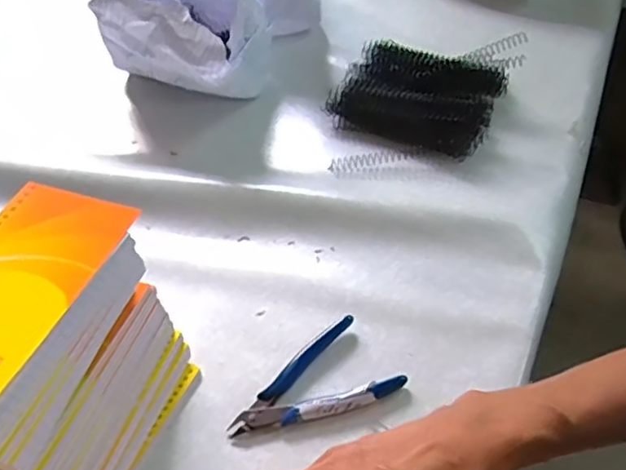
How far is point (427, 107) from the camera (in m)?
0.635
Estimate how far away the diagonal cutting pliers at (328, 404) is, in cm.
43.1
